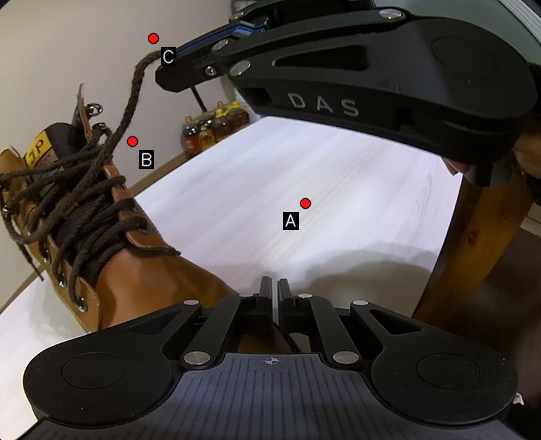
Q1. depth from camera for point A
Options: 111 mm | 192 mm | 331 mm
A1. 331 mm

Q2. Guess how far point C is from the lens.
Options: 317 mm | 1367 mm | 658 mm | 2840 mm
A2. 1367 mm

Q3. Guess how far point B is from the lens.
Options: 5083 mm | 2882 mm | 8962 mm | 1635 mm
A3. 1635 mm

